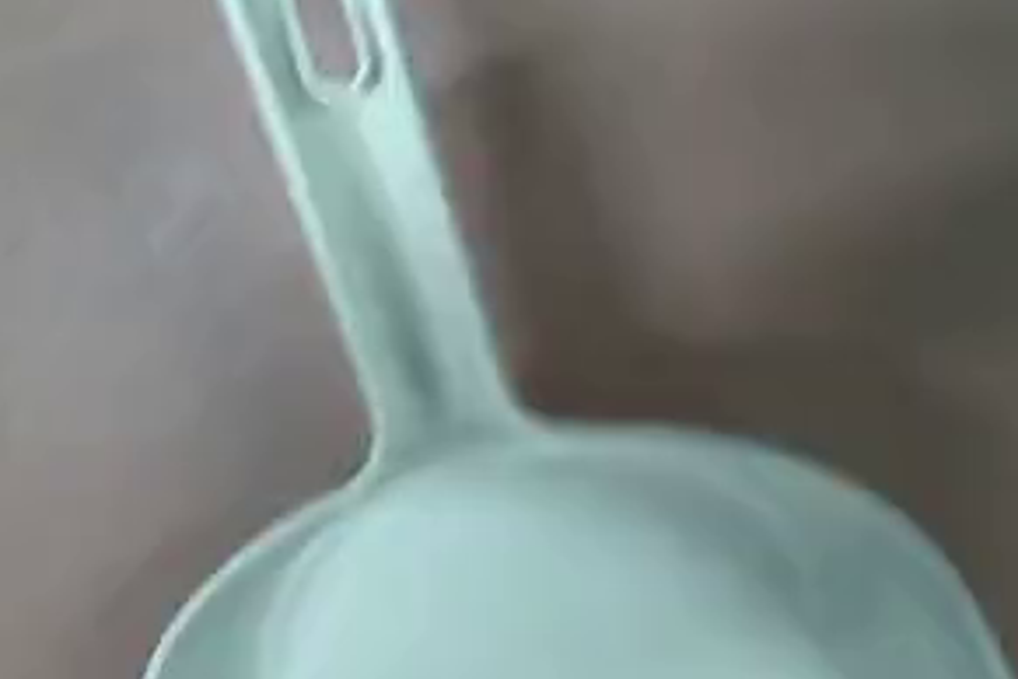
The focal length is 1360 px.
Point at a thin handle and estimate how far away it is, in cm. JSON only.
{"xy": [351, 138], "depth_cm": 31.7}
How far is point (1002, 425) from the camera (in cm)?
35.2
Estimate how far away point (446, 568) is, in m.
0.377
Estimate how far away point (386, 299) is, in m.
0.330
